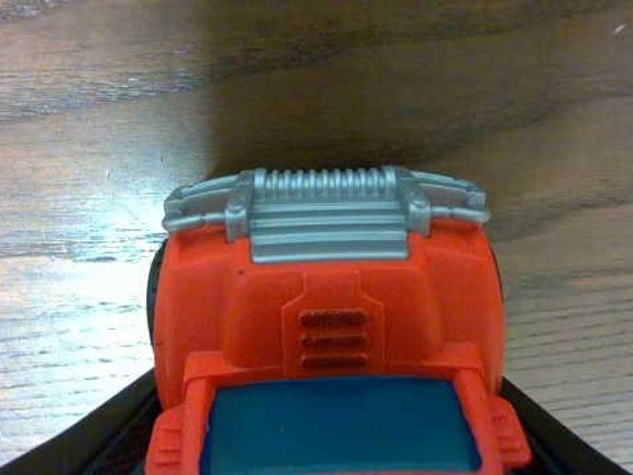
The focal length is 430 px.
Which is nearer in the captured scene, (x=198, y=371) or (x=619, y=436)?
(x=198, y=371)

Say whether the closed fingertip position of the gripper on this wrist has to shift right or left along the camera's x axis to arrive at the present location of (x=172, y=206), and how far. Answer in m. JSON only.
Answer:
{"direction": "left", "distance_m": 0.027}

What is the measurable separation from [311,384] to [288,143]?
0.165 ft

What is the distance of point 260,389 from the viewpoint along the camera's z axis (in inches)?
2.57

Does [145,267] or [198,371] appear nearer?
[198,371]

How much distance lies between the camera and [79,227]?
99mm

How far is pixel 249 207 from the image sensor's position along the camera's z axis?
71 millimetres

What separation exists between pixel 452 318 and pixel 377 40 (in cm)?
5.5

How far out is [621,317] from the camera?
0.11 meters

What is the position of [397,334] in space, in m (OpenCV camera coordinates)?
(0.012, 0.015, 0.066)

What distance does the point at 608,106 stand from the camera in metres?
0.09

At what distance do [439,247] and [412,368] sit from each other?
0.77 inches

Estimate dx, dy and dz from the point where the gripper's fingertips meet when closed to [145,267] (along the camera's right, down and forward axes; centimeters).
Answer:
(-4.3, -2.7, 0.9)

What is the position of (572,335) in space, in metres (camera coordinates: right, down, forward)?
(0.071, 0.027, 0.116)

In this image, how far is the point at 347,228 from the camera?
0.07 m

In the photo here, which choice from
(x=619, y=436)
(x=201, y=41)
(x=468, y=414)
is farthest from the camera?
(x=619, y=436)

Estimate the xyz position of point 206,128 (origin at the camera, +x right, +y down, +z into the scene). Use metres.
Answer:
(-0.023, -0.023, 0.090)

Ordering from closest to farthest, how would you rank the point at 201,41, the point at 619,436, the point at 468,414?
1. the point at 468,414
2. the point at 201,41
3. the point at 619,436

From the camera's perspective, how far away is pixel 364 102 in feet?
0.29

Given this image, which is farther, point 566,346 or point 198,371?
point 566,346

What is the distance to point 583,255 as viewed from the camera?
0.11 metres

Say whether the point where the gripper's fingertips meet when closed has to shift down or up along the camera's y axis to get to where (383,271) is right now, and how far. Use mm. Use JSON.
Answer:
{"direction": "up", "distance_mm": 29}

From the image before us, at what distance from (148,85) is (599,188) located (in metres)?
0.10

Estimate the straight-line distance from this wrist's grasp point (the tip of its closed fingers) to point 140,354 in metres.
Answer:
0.05

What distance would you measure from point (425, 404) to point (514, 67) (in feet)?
0.23

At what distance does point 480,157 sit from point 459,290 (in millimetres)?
39

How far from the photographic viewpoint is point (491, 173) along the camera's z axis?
0.10m
